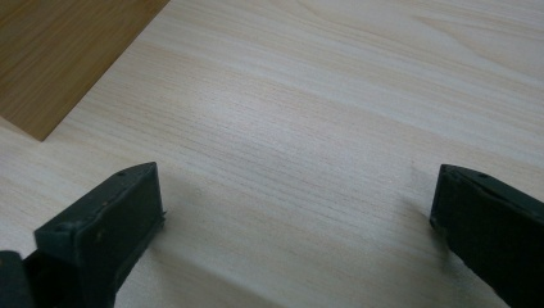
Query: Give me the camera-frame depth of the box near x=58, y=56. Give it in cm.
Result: Around 10.6 cm
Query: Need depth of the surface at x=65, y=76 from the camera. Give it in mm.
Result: Around 111 mm
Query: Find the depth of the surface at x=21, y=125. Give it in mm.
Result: Around 102 mm
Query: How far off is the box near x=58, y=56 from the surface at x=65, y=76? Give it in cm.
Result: Around 0.8 cm
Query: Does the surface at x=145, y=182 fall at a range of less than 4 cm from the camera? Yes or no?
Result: No
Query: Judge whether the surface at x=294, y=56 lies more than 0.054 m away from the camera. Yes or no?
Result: Yes
